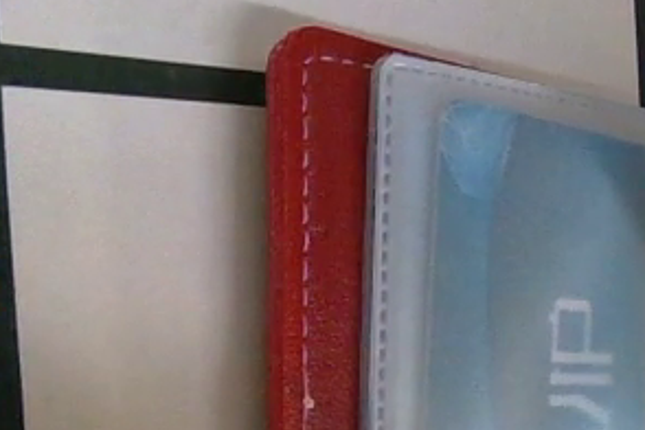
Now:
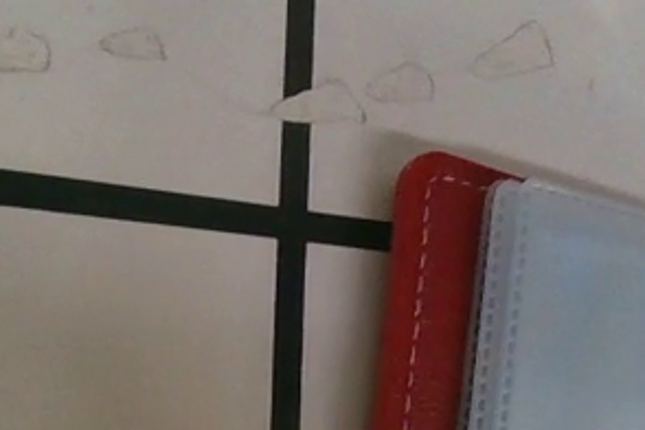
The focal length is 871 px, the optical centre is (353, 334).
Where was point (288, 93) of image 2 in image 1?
out of view
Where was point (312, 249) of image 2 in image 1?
[12, 94]
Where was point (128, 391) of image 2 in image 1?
out of view
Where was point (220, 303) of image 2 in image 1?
out of view
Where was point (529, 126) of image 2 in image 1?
out of view
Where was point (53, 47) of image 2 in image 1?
out of view
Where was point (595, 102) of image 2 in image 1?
out of view
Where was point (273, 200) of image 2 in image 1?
out of view
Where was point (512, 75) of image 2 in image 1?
out of view
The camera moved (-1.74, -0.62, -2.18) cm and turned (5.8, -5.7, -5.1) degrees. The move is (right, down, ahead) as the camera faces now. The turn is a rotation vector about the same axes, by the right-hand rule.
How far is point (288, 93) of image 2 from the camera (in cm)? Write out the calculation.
Match in image 1: out of view, so can't triangulate
Estimated depth ≈ 10.8 cm
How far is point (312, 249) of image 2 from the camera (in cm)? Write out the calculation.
Match in image 1: (12, 94)
Lens distortion: small
With the camera's turn undone = (12, 94) rotated by (-5.8, 5.7, 5.1) degrees = (132, 169)
Parallax in x = 132 - 312 = -180 px
Pixels from centre = 132 - 353 = -221 px
Depth = (focal length * move right - pixels from centre * move ahead) / parallax = (871 * (-1.74) - (-221) * (-2.18)) / (-180) = (-1515.54 - 481.78) / (-180) = -1997.32 / (-180) = 11.1 cm
